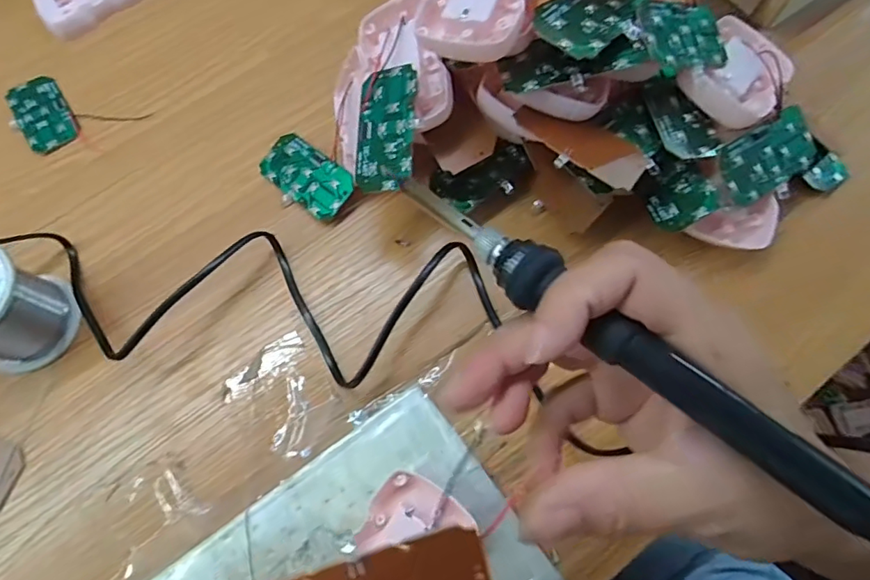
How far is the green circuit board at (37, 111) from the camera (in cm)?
40.7
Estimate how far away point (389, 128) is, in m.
0.301
